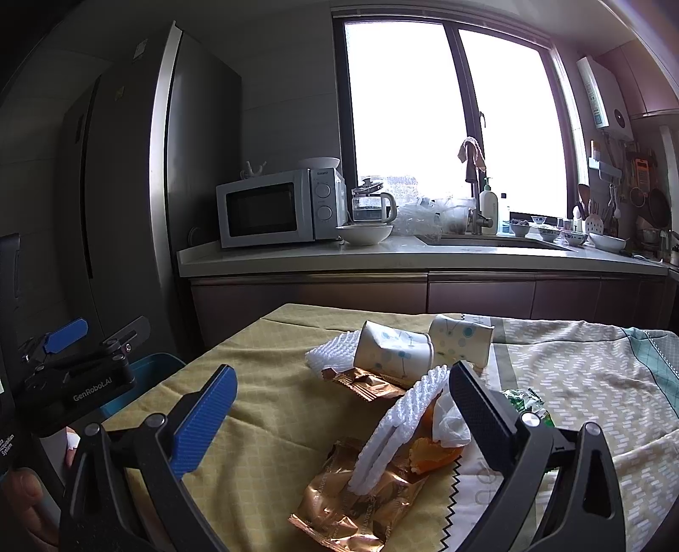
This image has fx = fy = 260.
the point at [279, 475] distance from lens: 0.175 meters.
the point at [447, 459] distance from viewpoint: 0.166 meters.
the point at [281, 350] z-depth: 0.361 meters.
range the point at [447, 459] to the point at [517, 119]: 1.700 meters.
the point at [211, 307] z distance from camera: 0.764 meters.
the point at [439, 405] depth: 0.191 meters.
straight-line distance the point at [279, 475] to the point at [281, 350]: 0.202 meters.
